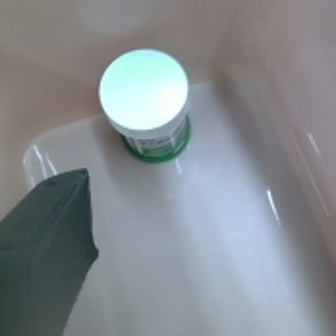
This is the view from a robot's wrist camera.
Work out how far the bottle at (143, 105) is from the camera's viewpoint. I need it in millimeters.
185 mm

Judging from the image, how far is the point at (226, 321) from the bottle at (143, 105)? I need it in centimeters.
11.4 cm

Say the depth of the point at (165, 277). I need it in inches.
8.6 in

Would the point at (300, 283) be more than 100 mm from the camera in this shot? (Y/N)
Y

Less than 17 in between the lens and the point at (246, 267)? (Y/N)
Y

